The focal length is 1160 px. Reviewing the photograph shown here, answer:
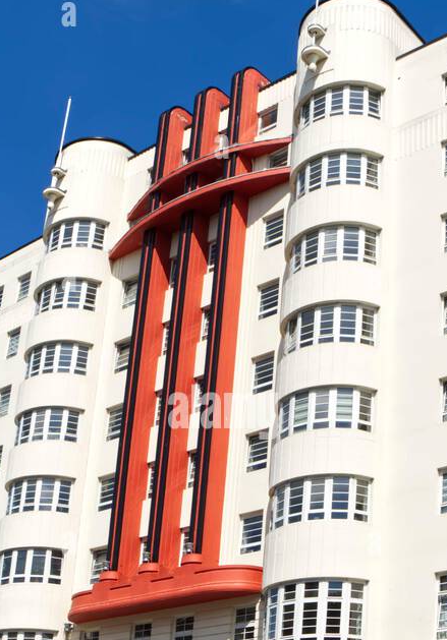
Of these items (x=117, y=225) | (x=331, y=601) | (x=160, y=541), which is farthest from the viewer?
(x=117, y=225)

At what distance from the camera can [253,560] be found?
40.5 metres

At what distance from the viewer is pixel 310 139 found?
44.5 meters

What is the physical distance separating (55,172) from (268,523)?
895 inches

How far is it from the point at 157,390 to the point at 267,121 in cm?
1217

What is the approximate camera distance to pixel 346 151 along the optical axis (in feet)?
143

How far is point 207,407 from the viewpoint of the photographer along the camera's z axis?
43951 millimetres

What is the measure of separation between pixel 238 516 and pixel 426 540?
8.13 m

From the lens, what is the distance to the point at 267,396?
43066mm

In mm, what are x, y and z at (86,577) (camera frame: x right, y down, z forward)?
(-5726, 10677, 47592)

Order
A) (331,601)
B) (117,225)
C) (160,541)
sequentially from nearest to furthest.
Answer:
1. (331,601)
2. (160,541)
3. (117,225)

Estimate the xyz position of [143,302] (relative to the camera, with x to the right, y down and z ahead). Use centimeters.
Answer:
(-339, -70, 4956)

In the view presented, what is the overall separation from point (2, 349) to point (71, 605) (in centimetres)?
1677

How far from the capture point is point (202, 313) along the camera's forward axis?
4737 cm

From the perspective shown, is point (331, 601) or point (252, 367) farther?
point (252, 367)

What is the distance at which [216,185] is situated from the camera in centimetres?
4745

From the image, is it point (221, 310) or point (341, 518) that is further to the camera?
point (221, 310)

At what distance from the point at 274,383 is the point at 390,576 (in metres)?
8.77

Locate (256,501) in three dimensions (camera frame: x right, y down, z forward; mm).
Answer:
(1176, 6517, 41582)

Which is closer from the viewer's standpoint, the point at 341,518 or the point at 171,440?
the point at 341,518

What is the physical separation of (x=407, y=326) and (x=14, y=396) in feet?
72.5

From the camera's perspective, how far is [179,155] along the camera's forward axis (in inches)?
2042

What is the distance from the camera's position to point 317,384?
1557 inches
